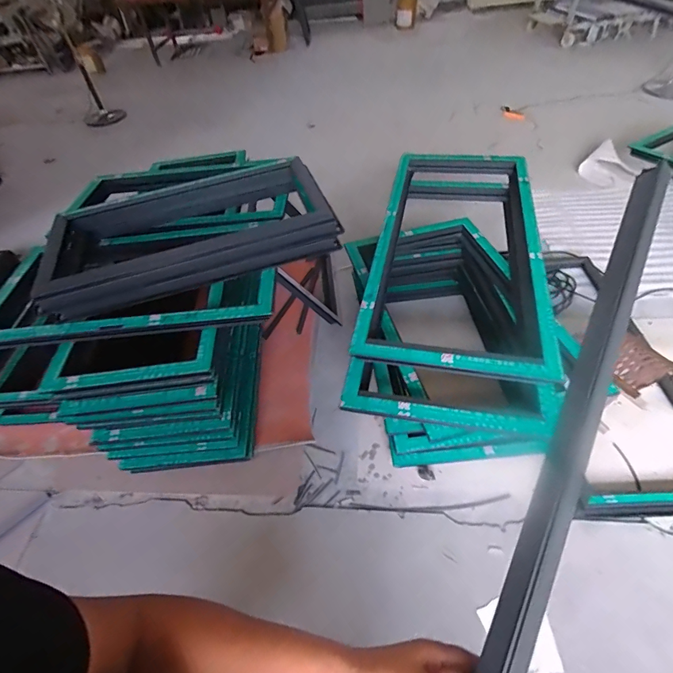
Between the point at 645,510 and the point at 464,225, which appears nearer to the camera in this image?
the point at 645,510

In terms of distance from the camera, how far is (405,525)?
139.3 cm

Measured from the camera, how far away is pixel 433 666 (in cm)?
33.7

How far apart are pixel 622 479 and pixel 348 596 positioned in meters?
1.08

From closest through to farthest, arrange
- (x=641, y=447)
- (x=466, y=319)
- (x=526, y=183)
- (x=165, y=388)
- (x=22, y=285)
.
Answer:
(x=165, y=388), (x=22, y=285), (x=641, y=447), (x=526, y=183), (x=466, y=319)

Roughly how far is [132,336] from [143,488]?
0.72 metres

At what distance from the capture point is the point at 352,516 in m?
1.43

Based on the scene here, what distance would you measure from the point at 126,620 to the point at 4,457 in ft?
5.94

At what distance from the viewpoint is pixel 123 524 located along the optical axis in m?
1.49

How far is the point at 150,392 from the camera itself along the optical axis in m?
1.15

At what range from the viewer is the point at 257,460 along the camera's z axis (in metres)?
1.53

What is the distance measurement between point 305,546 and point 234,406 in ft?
1.85

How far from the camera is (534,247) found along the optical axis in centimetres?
142.0

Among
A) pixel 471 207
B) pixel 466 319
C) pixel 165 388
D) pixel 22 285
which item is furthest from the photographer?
pixel 471 207

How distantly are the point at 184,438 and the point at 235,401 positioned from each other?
0.21 m

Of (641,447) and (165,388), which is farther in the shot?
(641,447)

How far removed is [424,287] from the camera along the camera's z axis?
203.9cm

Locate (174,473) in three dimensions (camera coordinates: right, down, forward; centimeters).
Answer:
(-62.4, 52.6, 151.1)

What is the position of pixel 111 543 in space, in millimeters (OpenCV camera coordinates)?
(-844, 777, 1470)

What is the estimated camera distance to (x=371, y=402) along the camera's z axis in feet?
3.65

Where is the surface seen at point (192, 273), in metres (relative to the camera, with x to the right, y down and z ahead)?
(-0.429, -0.188, 1.173)

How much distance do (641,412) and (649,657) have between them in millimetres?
845

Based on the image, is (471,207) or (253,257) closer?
(253,257)
